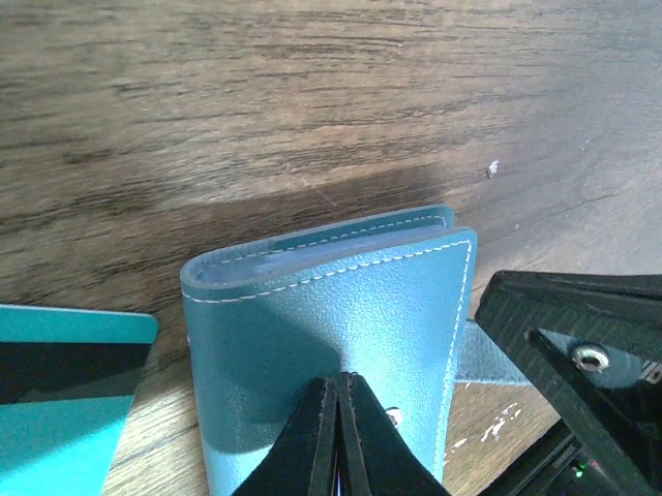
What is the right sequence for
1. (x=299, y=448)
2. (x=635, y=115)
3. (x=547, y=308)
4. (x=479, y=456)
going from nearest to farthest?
(x=299, y=448)
(x=547, y=308)
(x=635, y=115)
(x=479, y=456)

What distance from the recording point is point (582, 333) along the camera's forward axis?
10.2 centimetres

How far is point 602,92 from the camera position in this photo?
0.513ft

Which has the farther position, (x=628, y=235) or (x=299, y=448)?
(x=628, y=235)

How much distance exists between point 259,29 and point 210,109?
0.055 feet

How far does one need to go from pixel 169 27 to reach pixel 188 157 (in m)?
0.021

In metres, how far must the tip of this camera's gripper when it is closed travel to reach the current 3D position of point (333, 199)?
0.047

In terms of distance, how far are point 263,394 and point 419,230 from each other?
55 mm

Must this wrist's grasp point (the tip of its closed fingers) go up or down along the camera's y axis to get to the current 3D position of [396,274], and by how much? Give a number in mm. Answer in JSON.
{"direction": "up", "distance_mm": 29}

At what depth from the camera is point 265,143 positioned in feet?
0.268

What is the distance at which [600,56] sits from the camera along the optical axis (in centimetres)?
14.5

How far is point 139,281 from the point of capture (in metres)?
0.077

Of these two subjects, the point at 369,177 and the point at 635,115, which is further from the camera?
the point at 635,115

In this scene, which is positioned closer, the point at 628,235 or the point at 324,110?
the point at 324,110

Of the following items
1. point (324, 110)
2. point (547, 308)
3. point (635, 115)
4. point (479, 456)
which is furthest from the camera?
point (479, 456)

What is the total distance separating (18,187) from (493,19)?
0.114 metres

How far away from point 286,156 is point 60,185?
0.134ft

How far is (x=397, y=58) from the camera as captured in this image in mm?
93

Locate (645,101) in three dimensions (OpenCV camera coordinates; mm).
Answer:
(142, -69, 184)

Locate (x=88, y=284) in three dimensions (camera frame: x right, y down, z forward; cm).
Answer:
(-4.4, 0.6, 7.2)

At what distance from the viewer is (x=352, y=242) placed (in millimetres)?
95

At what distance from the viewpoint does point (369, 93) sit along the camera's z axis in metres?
0.092

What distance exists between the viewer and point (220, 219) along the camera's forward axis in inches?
3.23

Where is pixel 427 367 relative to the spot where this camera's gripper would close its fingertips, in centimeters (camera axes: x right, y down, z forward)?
(2.5, -0.3, 1.7)

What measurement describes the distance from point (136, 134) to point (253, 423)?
61 mm

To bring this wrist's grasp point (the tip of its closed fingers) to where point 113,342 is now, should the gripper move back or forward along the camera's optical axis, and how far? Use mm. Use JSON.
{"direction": "back", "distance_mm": 18}

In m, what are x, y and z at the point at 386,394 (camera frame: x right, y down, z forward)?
(0.013, 0.038, 0.106)
